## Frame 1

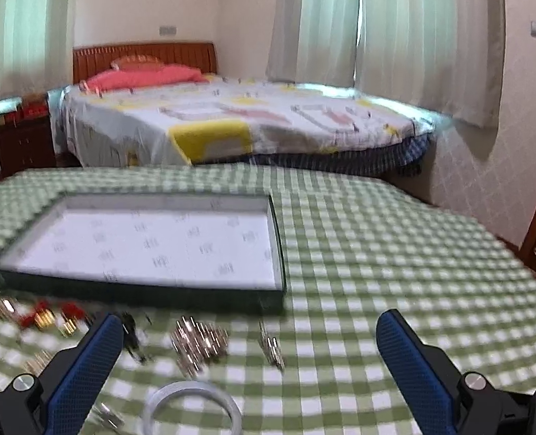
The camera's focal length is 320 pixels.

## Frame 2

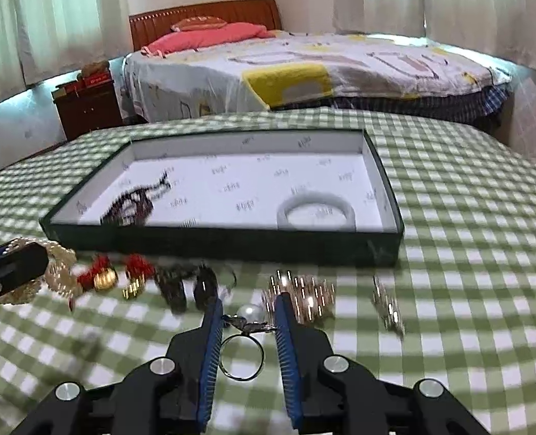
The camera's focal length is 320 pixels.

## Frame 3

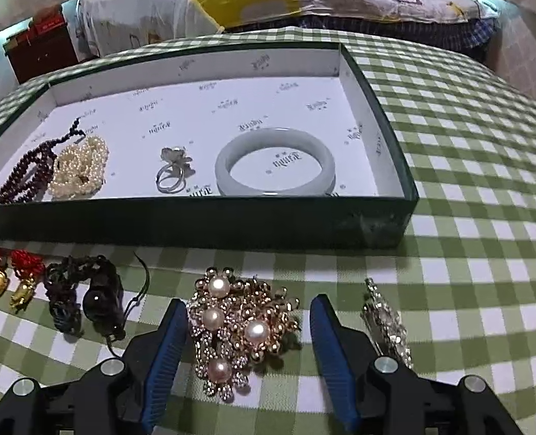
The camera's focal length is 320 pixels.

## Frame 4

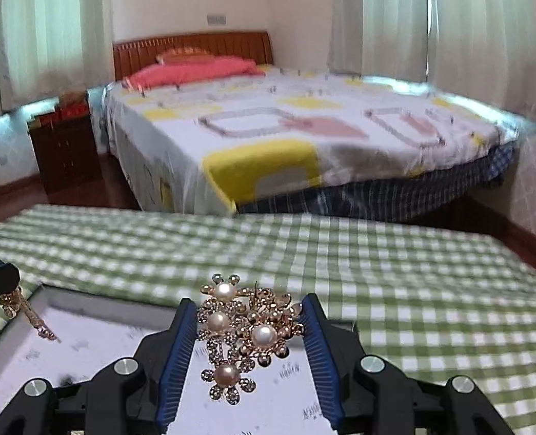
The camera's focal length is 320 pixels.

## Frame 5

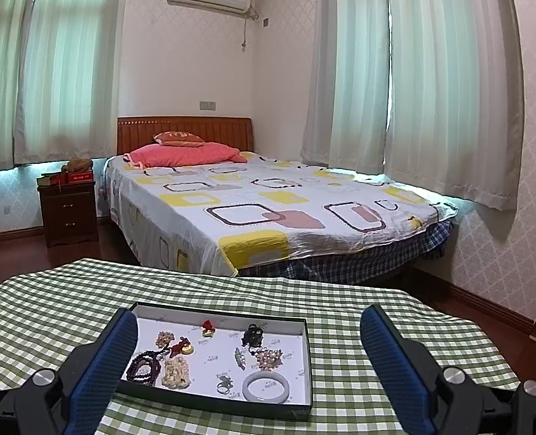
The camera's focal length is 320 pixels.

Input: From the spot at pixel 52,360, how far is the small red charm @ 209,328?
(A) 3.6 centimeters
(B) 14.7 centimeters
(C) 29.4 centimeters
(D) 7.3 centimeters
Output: C
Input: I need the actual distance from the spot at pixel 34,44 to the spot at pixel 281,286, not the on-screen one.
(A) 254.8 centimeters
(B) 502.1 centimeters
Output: A
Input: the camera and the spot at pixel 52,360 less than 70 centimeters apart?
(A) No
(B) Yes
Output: B
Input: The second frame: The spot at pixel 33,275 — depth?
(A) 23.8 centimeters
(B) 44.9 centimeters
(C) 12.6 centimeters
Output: C
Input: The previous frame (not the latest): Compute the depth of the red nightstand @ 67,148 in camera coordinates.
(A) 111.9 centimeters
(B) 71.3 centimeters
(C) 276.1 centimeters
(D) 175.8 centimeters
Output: D
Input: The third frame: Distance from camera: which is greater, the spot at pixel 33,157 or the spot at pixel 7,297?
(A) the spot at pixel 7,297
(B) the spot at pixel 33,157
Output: B
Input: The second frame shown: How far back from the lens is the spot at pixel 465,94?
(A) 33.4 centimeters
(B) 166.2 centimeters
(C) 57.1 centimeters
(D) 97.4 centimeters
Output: D
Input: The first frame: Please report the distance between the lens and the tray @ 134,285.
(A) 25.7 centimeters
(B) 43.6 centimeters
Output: A
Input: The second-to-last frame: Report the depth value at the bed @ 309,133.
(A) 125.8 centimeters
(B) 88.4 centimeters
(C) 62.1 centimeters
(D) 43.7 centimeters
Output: C
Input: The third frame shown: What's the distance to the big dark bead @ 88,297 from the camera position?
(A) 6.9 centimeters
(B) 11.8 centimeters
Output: B
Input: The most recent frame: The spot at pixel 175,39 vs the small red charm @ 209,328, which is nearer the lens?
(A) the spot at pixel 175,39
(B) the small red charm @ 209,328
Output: B
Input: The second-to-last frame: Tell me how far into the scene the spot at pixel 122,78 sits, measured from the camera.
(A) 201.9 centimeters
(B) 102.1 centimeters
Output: A
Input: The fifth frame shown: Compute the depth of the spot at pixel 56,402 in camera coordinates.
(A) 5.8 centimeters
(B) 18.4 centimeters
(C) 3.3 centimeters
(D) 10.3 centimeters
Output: A
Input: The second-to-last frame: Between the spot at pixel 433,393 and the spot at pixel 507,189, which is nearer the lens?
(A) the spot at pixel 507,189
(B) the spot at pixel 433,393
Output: B
